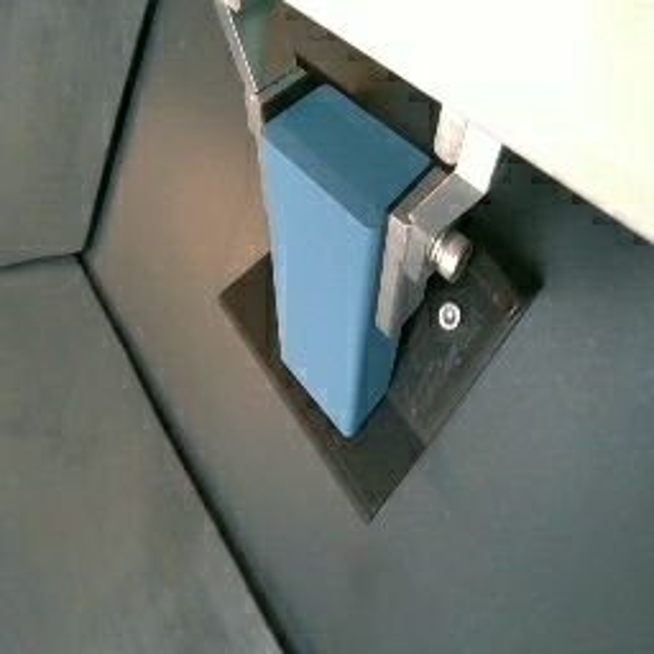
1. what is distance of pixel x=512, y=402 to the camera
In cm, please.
17.9 centimetres.
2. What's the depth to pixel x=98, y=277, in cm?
35.6 centimetres.
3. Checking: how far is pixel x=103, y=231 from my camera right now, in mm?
346 millimetres.
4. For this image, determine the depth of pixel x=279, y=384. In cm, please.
20.4 centimetres.
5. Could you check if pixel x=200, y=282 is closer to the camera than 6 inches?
No.
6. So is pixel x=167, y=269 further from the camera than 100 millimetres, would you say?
Yes.
